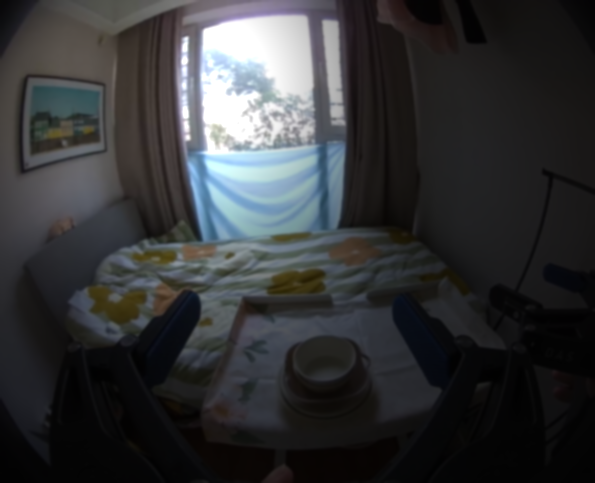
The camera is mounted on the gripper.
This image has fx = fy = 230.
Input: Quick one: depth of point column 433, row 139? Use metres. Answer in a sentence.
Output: I'd estimate 1.24 meters.
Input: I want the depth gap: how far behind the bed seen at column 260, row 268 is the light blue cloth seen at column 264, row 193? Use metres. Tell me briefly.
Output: Around 0.51 meters, I think.
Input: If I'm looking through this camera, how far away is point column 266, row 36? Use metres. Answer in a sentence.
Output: That's 1.35 meters.
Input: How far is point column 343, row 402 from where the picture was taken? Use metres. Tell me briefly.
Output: Close to 0.31 meters.
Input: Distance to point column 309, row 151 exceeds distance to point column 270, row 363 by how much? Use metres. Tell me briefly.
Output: Close to 1.19 meters.
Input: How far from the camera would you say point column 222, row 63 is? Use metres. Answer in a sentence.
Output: The depth is 1.40 meters.
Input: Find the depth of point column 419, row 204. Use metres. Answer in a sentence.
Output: It's 1.55 meters away.
